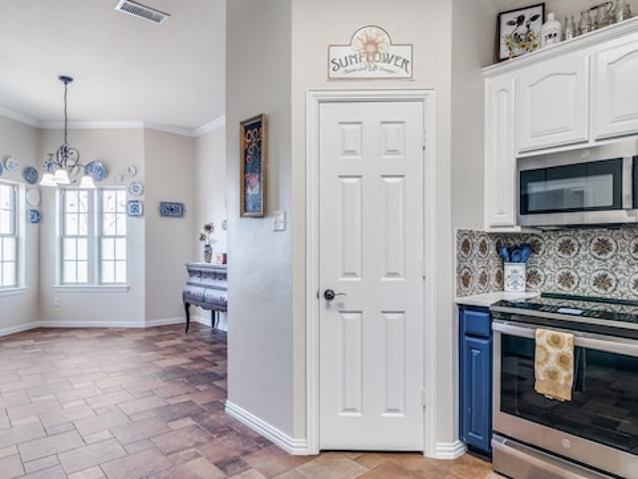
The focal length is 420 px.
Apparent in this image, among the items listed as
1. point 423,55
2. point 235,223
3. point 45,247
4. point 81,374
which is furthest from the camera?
point 45,247

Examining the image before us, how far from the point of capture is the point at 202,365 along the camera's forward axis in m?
4.39

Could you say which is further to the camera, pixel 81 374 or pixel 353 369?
pixel 81 374

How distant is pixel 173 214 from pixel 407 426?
207 inches

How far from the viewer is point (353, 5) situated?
248cm

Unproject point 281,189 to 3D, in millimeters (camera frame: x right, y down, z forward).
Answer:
(-221, -308, 2614)

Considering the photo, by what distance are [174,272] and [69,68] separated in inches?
124

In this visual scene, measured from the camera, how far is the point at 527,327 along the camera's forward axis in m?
2.11

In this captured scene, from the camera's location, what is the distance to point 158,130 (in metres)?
6.55

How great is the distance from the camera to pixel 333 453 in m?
2.48

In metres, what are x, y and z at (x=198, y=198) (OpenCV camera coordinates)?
(-1.89, -0.64, 6.82)

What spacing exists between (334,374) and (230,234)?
1.30 metres

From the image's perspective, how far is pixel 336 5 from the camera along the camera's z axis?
8.16ft

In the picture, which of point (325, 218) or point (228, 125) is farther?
point (228, 125)

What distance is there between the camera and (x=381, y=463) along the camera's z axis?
2.34 m

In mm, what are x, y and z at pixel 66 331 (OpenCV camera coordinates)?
(-3540, 1300, 6189)

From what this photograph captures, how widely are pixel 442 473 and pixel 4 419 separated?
10.0 feet

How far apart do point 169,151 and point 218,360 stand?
3571 millimetres

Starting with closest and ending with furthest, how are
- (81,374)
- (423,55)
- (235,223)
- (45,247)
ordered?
(423,55) → (235,223) → (81,374) → (45,247)

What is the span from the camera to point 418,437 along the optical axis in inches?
94.8

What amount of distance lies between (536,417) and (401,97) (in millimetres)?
1895

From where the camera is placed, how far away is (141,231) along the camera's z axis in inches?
251

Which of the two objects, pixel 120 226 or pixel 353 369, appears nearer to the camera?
pixel 353 369
